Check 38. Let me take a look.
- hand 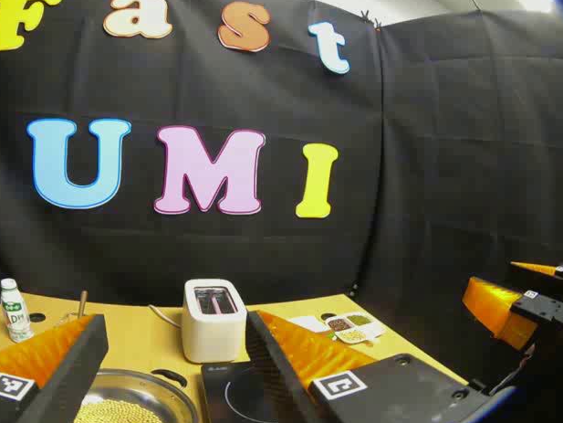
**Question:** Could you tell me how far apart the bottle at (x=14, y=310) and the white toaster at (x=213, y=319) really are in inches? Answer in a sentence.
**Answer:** I'd say 17.9 in.

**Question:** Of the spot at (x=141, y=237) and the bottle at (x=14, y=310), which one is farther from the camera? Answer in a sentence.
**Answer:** The spot at (x=141, y=237) is farther.

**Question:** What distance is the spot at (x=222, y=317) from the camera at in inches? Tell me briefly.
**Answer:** Estimated at 22.7 in.

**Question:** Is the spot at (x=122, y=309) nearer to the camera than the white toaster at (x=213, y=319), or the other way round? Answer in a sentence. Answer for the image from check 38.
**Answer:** It looks like the white toaster at (x=213, y=319) is nearer.

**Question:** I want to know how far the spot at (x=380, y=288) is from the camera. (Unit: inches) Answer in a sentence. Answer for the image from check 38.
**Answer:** It's roughly 50.3 in from the lens.

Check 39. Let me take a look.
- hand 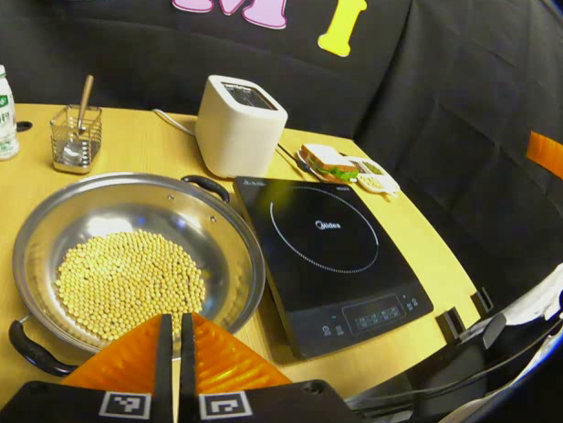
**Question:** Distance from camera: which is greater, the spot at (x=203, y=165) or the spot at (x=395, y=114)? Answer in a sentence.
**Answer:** The spot at (x=395, y=114) sits farther back.

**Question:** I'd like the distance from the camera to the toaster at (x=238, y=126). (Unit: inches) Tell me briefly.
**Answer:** 19.3 in.

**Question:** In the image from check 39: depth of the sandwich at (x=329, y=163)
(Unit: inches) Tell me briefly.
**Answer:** Close to 26.1 in.

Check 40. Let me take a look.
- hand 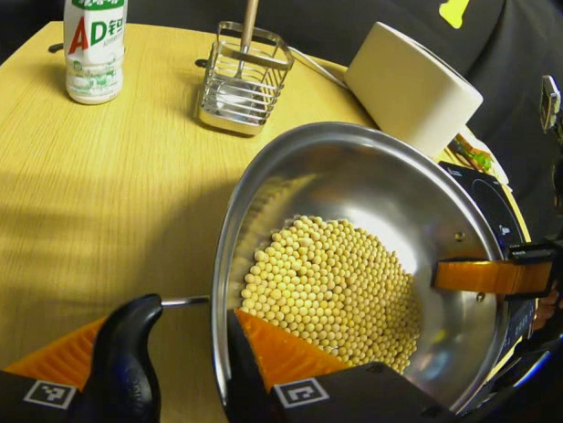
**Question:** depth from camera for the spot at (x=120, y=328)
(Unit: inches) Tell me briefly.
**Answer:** Around 4.0 in.

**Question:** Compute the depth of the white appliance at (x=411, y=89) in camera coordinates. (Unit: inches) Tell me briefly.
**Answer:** Estimated at 15.1 in.

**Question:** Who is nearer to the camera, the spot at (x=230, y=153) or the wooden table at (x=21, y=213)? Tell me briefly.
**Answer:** Closer: the wooden table at (x=21, y=213)

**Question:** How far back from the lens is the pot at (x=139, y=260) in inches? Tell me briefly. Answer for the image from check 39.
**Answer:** 13.1 in from the camera.

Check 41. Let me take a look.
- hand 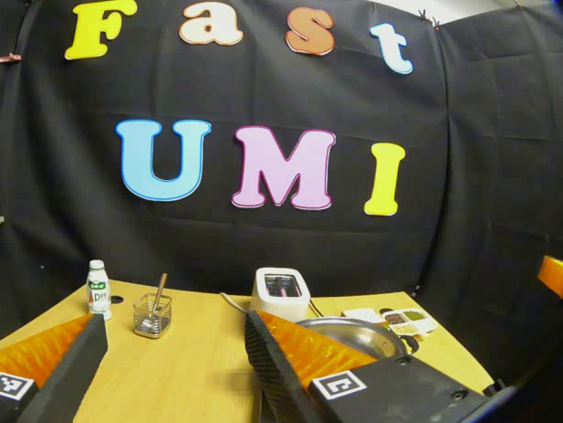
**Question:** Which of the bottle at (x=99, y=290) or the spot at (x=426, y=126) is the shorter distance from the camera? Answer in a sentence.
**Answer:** The bottle at (x=99, y=290) is the nearer one.

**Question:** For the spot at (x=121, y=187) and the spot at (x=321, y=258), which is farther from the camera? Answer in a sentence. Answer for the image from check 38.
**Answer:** The spot at (x=321, y=258) is the farther one.

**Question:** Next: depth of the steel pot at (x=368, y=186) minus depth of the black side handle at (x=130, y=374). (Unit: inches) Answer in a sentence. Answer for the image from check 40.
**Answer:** The steel pot at (x=368, y=186) is 7.2 in farther back.

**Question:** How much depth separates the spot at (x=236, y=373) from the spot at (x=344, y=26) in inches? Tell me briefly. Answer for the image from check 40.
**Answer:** Around 20.5 in, I think.

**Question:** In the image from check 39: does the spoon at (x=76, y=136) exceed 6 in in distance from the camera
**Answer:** Yes

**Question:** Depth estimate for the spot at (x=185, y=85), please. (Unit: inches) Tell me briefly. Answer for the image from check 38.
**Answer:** Close to 33.4 in.

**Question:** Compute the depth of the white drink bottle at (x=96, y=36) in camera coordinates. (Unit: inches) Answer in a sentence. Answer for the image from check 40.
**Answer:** The white drink bottle at (x=96, y=36) sits about 6.9 in away.

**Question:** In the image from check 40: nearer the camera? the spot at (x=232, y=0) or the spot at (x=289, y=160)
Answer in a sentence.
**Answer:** Pretty sure it's the spot at (x=289, y=160).

